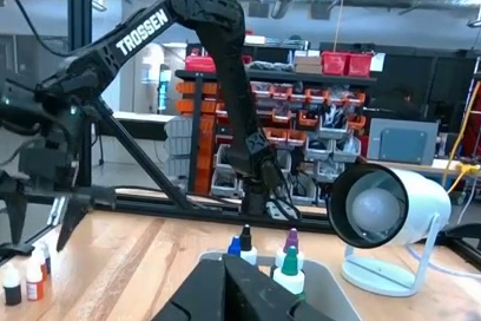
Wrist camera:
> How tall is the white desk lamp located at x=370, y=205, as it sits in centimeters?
roughly 16.1 centimeters
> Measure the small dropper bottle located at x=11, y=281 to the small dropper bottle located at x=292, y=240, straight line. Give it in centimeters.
roughly 31.7 centimeters
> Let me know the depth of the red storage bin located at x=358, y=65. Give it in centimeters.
roughly 216.2 centimeters
